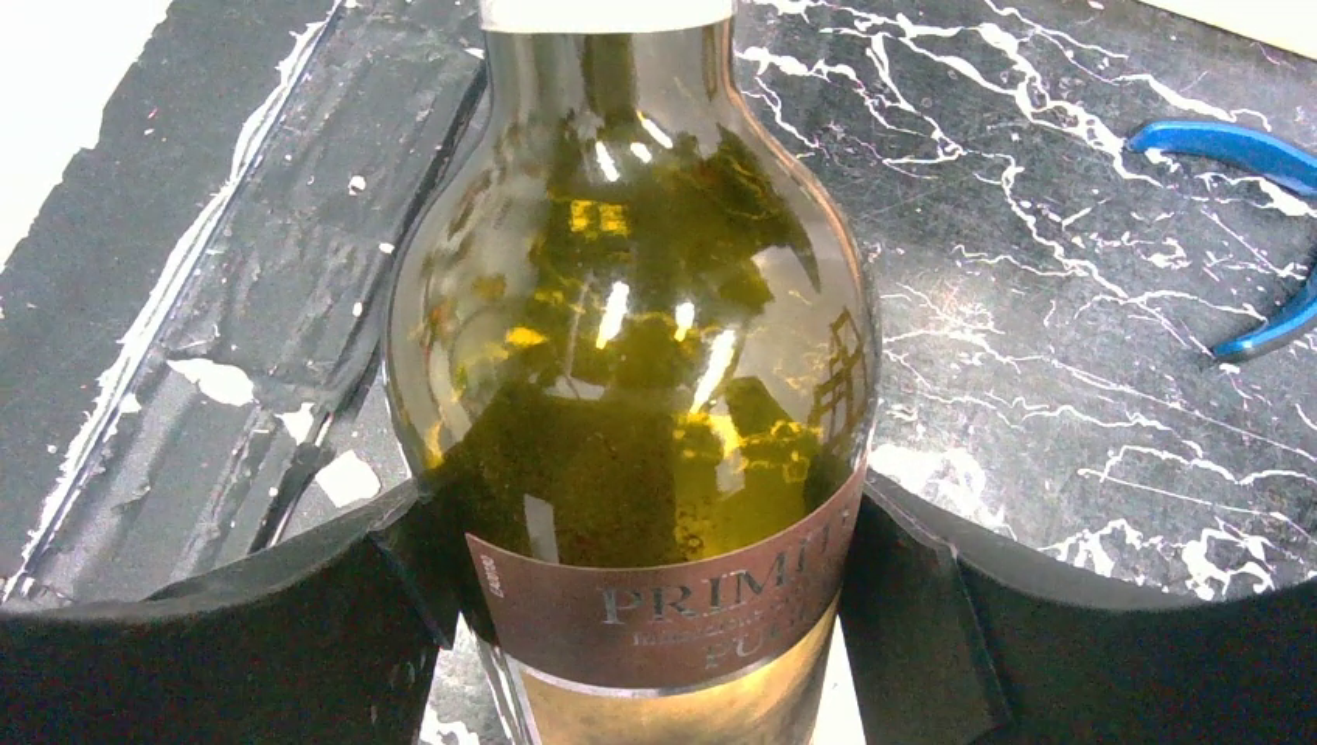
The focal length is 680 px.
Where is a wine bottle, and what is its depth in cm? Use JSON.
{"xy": [632, 340], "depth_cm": 7.3}
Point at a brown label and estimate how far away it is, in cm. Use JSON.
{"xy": [665, 627], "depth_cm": 8.7}
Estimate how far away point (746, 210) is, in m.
0.08
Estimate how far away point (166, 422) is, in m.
0.23
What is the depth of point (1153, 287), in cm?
30.7
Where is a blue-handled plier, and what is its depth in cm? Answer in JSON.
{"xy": [1227, 143], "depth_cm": 31.7}
